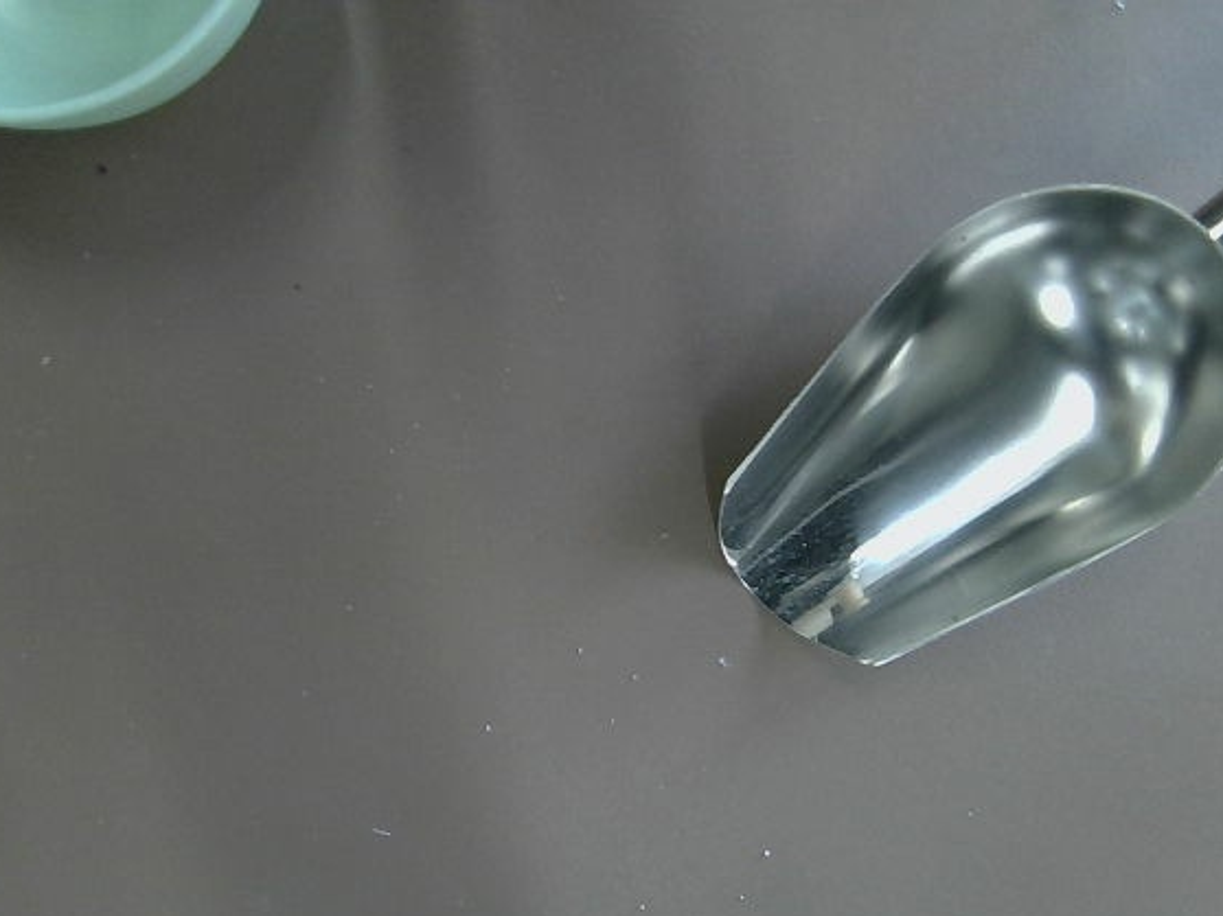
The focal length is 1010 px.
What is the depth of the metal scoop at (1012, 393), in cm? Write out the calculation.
True span ≈ 9.9 cm
Endpoints: (938, 244), (1095, 558)
Span in pixels = √((1095 - 938)² + (558 - 244)²) = 351 px
Depth = focal length × true span / span in pixels = 1010 × 9.9 / 351 = 28.5 cm
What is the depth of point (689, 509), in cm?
30.5
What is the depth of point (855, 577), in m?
0.296
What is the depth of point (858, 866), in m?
0.317
